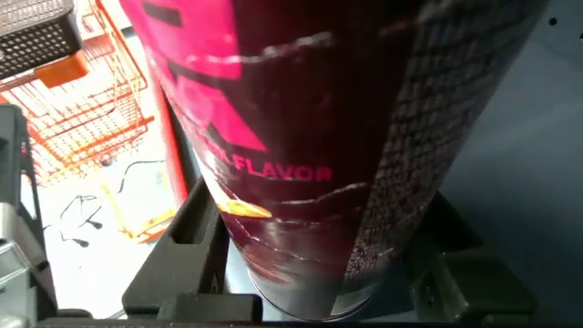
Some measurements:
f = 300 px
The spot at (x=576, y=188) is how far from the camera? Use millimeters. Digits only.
184
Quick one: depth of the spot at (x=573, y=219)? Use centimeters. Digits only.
17.3
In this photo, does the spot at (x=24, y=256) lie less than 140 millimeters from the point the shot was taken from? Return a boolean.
false
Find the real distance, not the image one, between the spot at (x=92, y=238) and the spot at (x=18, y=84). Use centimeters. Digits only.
81.8
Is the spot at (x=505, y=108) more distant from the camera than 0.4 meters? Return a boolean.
false
